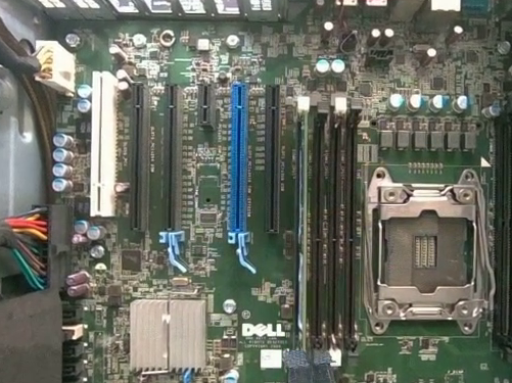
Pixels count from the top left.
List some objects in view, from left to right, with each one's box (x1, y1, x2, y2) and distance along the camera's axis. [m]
multicolored wire bundle: [5, 208, 48, 290]; 0.217 m
silver heatsink: [130, 299, 206, 373]; 0.244 m

